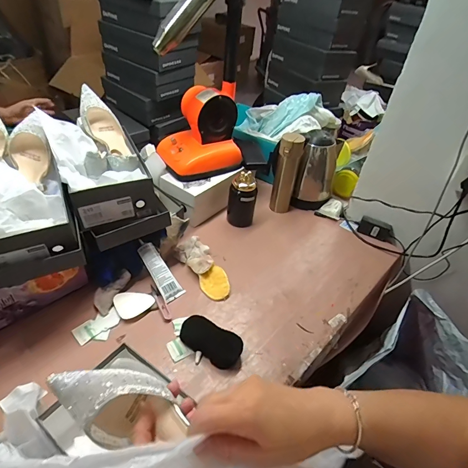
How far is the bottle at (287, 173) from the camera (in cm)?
96.9
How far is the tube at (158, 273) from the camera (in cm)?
75.7
